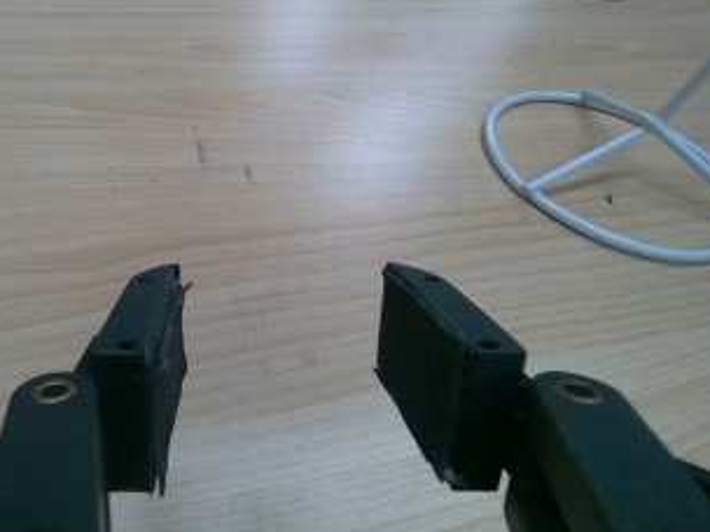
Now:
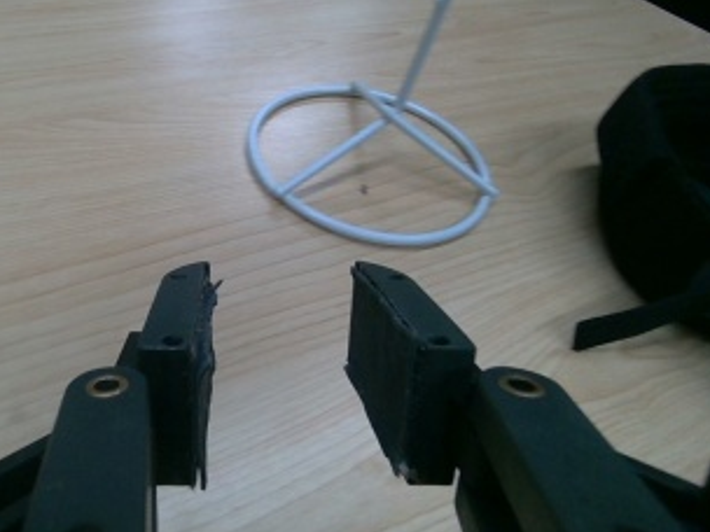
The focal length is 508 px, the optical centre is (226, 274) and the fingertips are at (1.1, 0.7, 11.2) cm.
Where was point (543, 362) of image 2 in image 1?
out of view
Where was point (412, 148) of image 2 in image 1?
[655, 163]
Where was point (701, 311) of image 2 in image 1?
out of view
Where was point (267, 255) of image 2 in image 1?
[520, 248]
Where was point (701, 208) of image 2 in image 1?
out of view
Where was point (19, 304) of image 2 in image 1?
[292, 258]
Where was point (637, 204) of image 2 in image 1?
out of view
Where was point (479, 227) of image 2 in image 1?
out of view
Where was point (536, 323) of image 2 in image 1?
out of view
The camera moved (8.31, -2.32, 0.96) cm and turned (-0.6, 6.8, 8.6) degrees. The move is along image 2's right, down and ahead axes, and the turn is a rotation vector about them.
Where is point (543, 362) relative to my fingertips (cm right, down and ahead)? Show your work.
In image 1: out of view, so can't triangulate
Depth by eye ≈ 20.9 cm
Right of the camera ≈ 13.2 cm
Down from the camera ≈ 3.7 cm
From the fingertips = (right, down, depth) - fingertips = (13.2, 3.7, 20.9) - (1.1, 0.7, 11.2) = (12.1, 3.0, 9.7) cm
Would closing now pinch that exact spot? no
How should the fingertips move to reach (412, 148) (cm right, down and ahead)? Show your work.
In image 1: (655, 163)
Lens distortion: small
Without the rotation = (655, 163) rotated by (0.6, -6.8, -8.6) degrees = (543, 113)
Shift in x = 543 - 412 = 131 px
Pixels from centre = 543 - 226 = 317 px
Depth = (focal length * move right - pixels from centre * move ahead) / shift = (508 * 8.31 - 317 * 0.96) / 131 = (4221.48 - 304.32) / 131 = 3917.16 / 131 = 29.9 cm
Right of the camera = (x - centre x) * depth / focal length = (412 - 226) * 29.9 / 508 = 10.9 cm
Down from the camera = (y - centre y) * depth / focal length = (148 - 274) * 29.9 / 508 = -7.4 cm
From the fingertips = (right, down, depth) - fingertips = (10.9, -7.4, 29.9) - (1.1, 0.7, 11.2) = (9.8, -8.1, 18.7) cm
Would closing now pinch that exact spot? no
